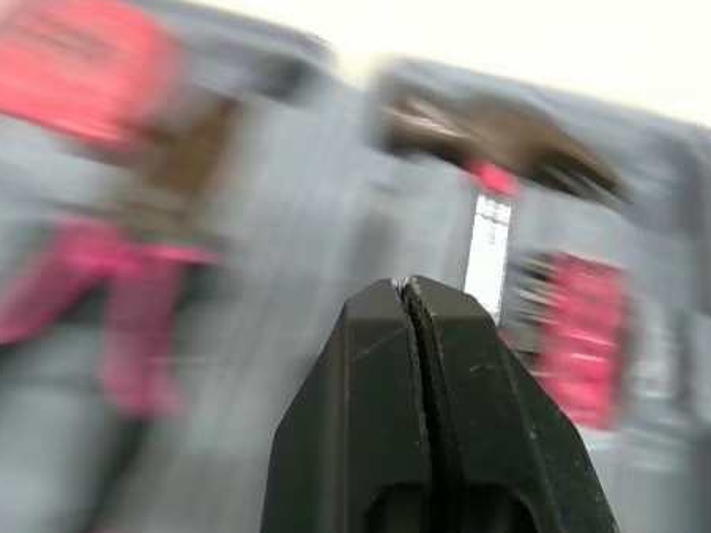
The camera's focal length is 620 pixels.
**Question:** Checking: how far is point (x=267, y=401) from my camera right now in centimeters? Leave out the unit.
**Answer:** 14.3

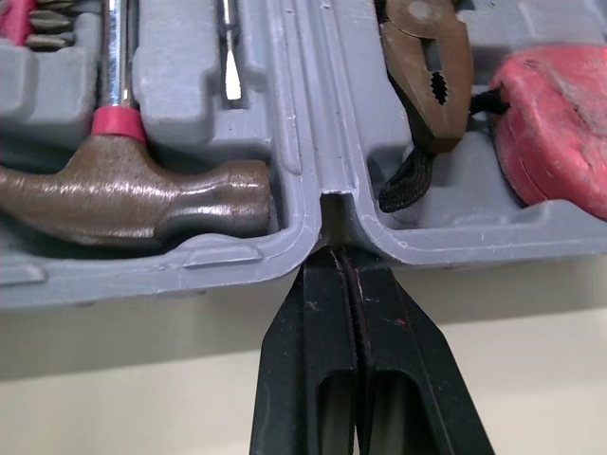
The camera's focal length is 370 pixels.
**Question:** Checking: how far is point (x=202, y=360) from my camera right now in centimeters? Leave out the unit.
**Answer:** 8.7

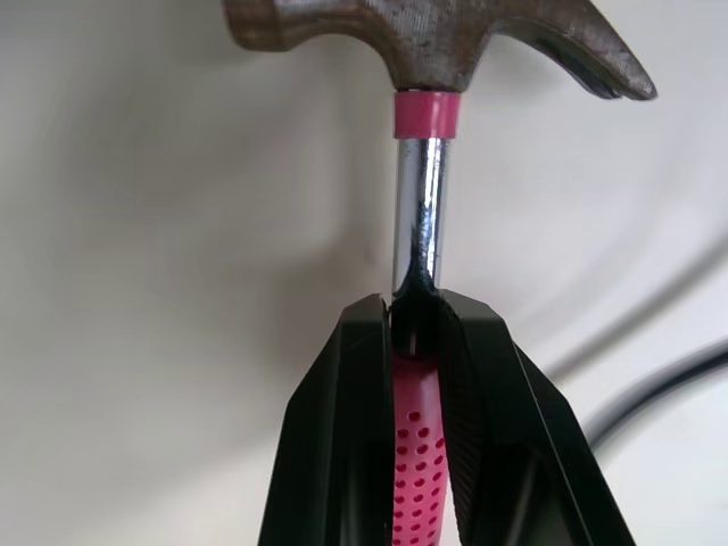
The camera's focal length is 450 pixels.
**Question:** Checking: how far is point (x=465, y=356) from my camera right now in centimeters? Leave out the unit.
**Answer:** 7.0

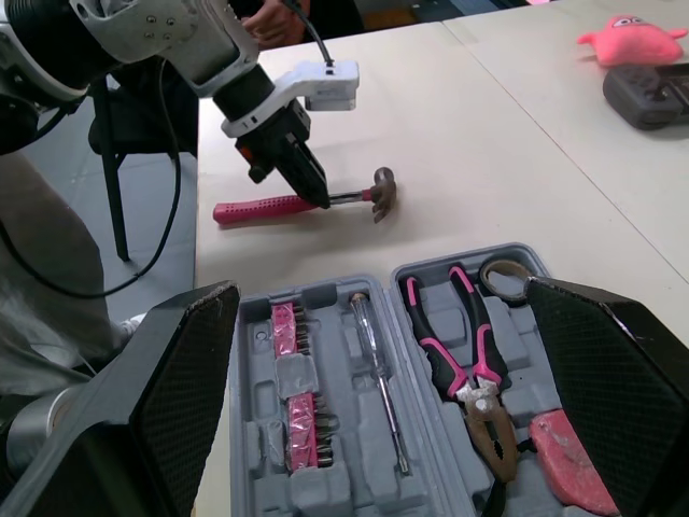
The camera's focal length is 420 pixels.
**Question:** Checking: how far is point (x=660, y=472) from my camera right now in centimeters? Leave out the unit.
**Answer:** 6.1

